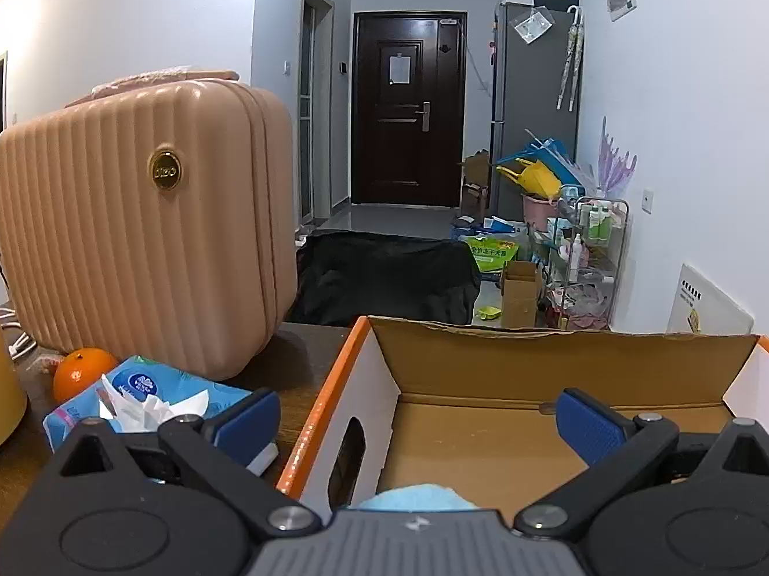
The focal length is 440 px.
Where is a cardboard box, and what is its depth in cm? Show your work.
Location: (519, 284)
Endpoints: (501, 294), (539, 294)
Span in pixels = 539 − 501 = 38 px
Real span ≈ 17.3 cm
Distance from the camera = focal length × real span ÷ span in pixels = 440 × 17.3 ÷ 38 = 200.3 cm
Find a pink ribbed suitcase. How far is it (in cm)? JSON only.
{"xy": [142, 206], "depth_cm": 25.3}
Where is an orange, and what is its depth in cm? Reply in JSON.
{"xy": [81, 368], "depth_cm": 24.1}
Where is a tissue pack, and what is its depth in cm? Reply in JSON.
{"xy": [139, 375], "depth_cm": 24.9}
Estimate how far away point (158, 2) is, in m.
1.98
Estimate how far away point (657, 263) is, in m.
1.43
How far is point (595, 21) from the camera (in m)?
2.04
